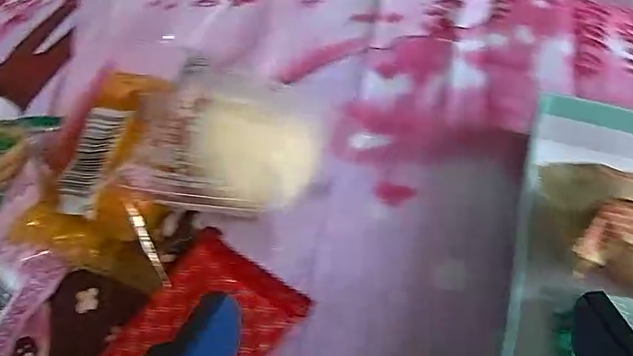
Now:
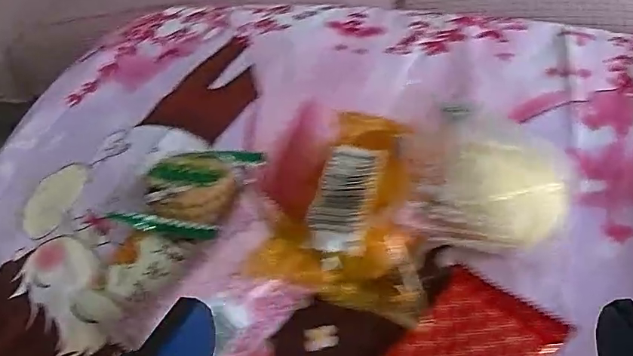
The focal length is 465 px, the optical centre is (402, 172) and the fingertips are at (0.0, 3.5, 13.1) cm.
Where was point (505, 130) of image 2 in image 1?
[247, 82]
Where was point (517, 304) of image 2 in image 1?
[258, 272]
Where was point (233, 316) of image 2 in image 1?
[7, 279]
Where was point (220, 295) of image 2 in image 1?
out of view
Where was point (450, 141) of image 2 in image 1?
[177, 97]
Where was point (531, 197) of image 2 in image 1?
[255, 155]
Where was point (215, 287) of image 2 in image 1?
out of view
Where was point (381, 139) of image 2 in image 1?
[135, 98]
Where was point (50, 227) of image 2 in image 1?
out of view
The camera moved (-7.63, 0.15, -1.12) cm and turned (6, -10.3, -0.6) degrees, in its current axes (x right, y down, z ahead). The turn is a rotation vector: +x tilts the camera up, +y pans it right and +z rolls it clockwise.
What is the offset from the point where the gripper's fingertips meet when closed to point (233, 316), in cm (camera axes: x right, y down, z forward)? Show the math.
In image 1: (7, 279)
Lens distortion: too large to triangulate
Estimated depth ≈ 18.0 cm
Right of the camera ≈ -7.1 cm
Down from the camera ≈ 6.1 cm
From the fingertips = (right, down, depth) - fingertips = (-7.1, 6.1, 18.0) - (0.0, 3.5, 13.1) = (-7.1, 2.6, 4.9) cm
Would the fingertips close on that exact spot? no
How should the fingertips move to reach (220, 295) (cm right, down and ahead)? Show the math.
In image 1: out of view, so can't triangulate
Estimated depth ≈ 18.1 cm
Right of the camera ≈ -7.7 cm
Down from the camera ≈ 5.2 cm
From the fingertips = (right, down, depth) - fingertips = (-7.7, 5.2, 18.1) - (0.0, 3.5, 13.1) = (-7.7, 1.7, 5.0) cm
Would the fingertips close on that exact spot? no
